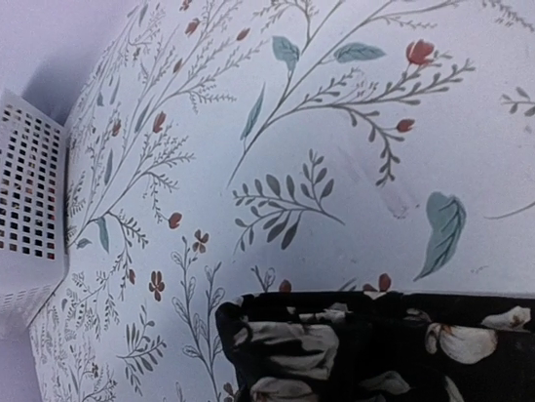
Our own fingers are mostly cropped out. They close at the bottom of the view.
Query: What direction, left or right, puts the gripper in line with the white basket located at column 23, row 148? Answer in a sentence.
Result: The white basket located at column 23, row 148 lies to the gripper's left.
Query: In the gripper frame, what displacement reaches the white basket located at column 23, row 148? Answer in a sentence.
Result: In the end effector's own frame, reaching the white basket located at column 23, row 148 takes a move of 271mm to the left, 50mm up and 205mm forward.
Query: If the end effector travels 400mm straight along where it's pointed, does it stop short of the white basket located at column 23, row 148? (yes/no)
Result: no
